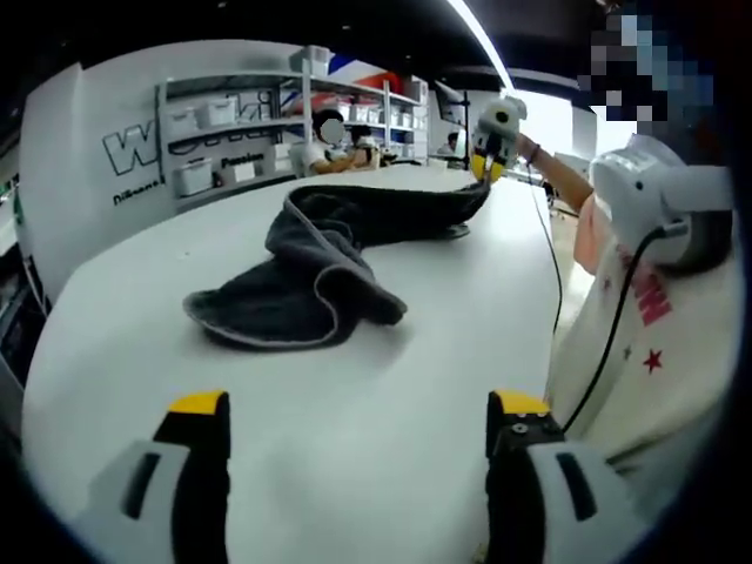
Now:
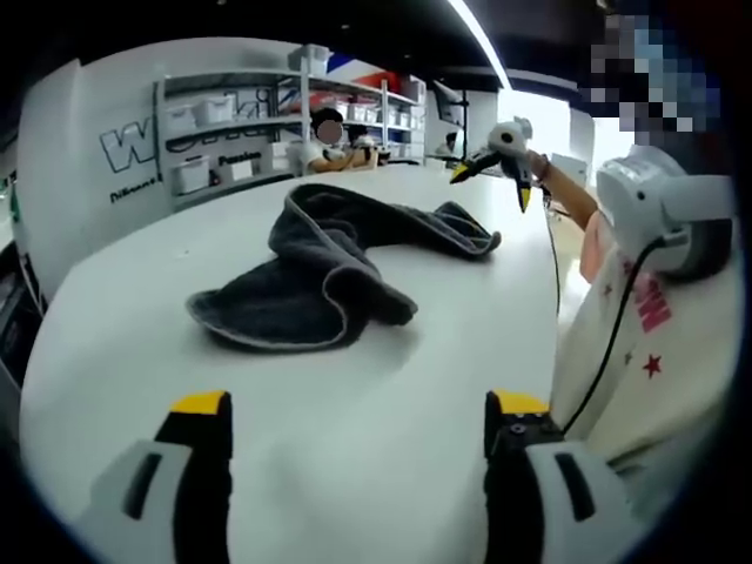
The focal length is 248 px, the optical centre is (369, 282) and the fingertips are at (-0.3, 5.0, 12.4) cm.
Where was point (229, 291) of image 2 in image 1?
[227, 291]
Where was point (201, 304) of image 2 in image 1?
[198, 304]
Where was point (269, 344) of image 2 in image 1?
[263, 342]
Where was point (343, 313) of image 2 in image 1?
[334, 311]
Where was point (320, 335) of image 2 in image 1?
[312, 333]
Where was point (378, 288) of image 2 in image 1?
[368, 288]
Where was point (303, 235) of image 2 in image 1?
[299, 235]
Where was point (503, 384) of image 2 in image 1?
[498, 384]
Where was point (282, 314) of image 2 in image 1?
[276, 312]
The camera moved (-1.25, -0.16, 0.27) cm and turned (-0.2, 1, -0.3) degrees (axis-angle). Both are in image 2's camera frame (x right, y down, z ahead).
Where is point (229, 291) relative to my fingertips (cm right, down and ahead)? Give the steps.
Same point in image 1: (227, 291)
Lens distortion: too large to triangulate
Depth ≈ 25.6 cm
Right of the camera ≈ -16.2 cm
Down from the camera ≈ 1.1 cm
Offset = (right, down, depth) − fingertips = (-16.2, 1.1, 25.6) − (-0.3, 5.0, 12.4) = (-15.9, -3.9, 13.2) cm
Between the fingers? no
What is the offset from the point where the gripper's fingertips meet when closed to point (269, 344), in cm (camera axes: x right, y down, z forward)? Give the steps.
Same point in image 1: (263, 342)
Lens distortion: too large to triangulate
Depth ≈ 21.1 cm
Right of the camera ≈ -9.2 cm
Down from the camera ≈ 5.8 cm
Offset = (right, down, depth) − fingertips = (-9.2, 5.8, 21.1) − (-0.3, 5.0, 12.4) = (-8.9, 0.8, 8.7) cm
Between the fingers? no
